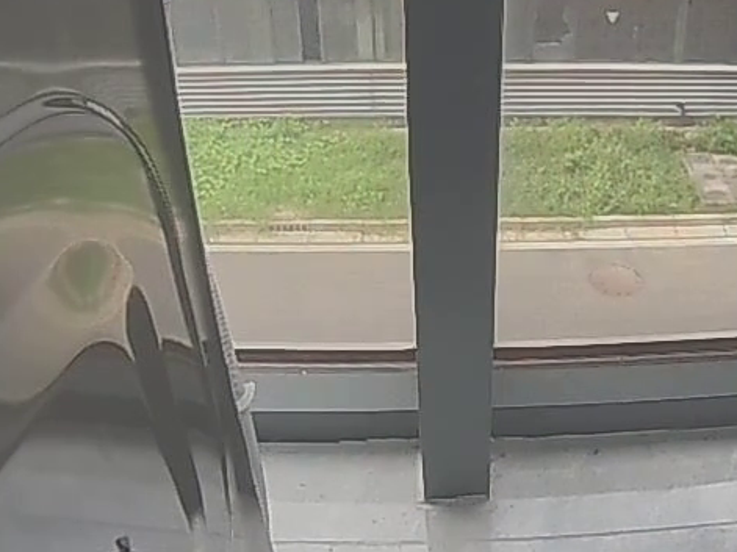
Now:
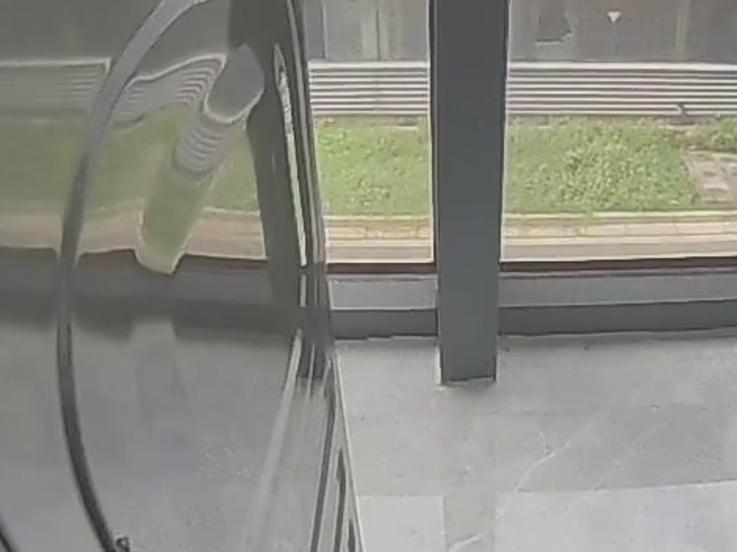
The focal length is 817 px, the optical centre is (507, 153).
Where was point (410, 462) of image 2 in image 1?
out of view
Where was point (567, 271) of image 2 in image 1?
[572, 359]
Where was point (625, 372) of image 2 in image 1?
[640, 484]
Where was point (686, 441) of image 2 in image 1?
out of view
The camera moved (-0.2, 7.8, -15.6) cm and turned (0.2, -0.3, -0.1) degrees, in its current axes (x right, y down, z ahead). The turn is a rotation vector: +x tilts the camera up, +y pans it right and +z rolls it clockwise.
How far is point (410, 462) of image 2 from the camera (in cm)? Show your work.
In image 1: out of view, so can't triangulate
Estimated depth ≈ 80.3 cm
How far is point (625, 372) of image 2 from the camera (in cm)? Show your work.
In image 1: (640, 484)
Lens distortion: too large to triangulate
Estimated depth ≈ 93.2 cm
